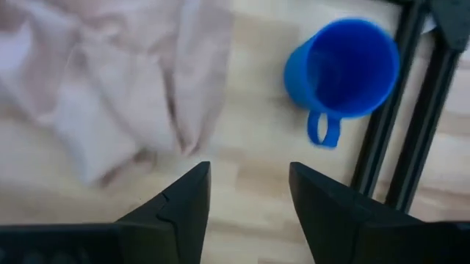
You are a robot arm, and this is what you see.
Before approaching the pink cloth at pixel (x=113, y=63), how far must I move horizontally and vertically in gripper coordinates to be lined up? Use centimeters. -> 14.2 cm to the left; 3.3 cm up
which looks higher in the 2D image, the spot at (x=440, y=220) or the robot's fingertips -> the robot's fingertips
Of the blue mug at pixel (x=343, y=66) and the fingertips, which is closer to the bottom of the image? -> the fingertips
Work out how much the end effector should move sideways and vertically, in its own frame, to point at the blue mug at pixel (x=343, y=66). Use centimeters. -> 12.3 cm to the right; 2.8 cm up
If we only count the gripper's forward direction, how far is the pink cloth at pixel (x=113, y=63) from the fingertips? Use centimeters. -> about 17.3 cm
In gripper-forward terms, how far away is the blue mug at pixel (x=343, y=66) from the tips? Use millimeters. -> about 202 mm
